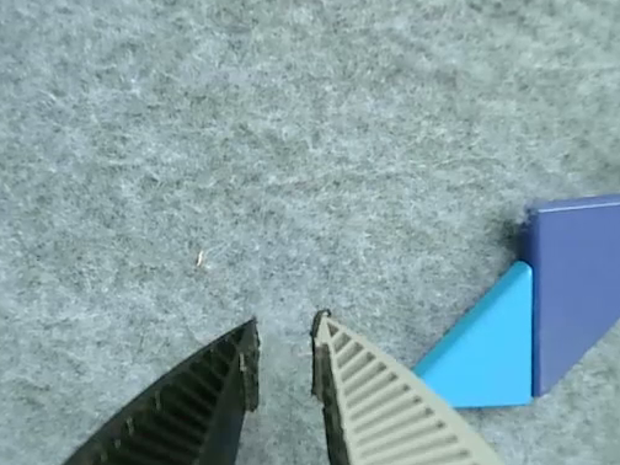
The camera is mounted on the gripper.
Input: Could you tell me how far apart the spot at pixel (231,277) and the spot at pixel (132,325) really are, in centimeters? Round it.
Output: 3 cm
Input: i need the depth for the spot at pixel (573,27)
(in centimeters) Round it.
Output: 13 cm
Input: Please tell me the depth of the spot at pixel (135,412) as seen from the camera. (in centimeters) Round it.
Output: 9 cm
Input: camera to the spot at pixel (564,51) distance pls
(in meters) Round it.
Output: 0.13 m
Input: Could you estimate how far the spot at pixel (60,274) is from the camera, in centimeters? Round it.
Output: 14 cm
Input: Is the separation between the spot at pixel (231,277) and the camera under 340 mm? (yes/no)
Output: Yes
